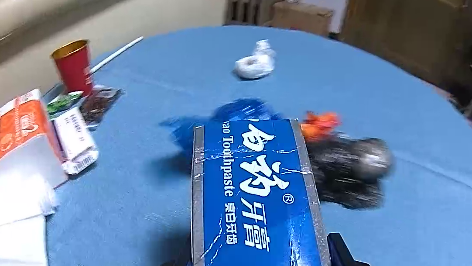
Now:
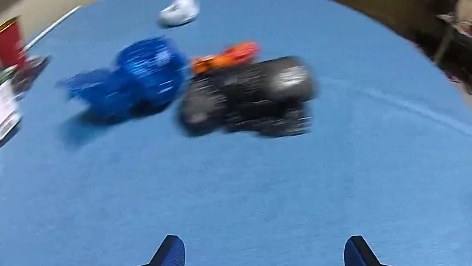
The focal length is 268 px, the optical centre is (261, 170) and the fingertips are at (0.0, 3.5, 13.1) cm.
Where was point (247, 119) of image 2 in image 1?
[334, 193]
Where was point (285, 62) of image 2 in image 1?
[372, 144]
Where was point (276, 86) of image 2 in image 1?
[365, 167]
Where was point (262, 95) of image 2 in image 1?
[352, 174]
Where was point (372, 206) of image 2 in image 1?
out of view
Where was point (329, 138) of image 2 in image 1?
[398, 212]
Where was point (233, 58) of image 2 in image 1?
[318, 129]
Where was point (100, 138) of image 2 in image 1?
[189, 189]
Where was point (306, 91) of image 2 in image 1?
[385, 171]
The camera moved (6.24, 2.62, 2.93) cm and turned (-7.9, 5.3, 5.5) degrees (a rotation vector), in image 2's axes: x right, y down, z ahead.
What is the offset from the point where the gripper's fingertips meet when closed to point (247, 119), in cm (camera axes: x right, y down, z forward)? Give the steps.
In image 1: (334, 193)
Lens distortion: small
With the camera's turn undone = (334, 193) rotated by (7.9, -5.3, -5.5) degrees = (308, 150)
Disparity in x = 308 - 247 = 61 px
Pixels from centre = 308 - 261 = 47 px
Depth = (focal length × move right - pixels from centre × move ahead) / disparity = (268 × 6.24 - 47 × 2.93) / 61 = (1672.32 - 137.71) / 61 = 1534.61 / 61 = 25.2 cm
Right of the camera = (x - centre x) × depth / focal length = (247 - 261) × 25.2 / 268 = -1.3 cm
Down from the camera = (y - centre y) × depth / focal length = (119 - 170) × 25.2 / 268 = -4.8 cm
From the fingertips = (right, down, depth) - fingertips = (-1.3, -4.8, 25.2) - (0.0, 3.5, 13.1) = (-1.3, -8.3, 12.1) cm
Between the fingers? no
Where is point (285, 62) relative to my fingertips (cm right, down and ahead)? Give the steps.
In image 1: (372, 144)
Lens distortion: too large to triangulate
Estimated depth ≈ 23.3 cm
Right of the camera ≈ 2.2 cm
Down from the camera ≈ -9.9 cm
From the fingertips = (right, down, depth) - fingertips = (2.2, -9.9, 23.3) - (0.0, 3.5, 13.1) = (2.2, -13.4, 10.2) cm
Between the fingers? no
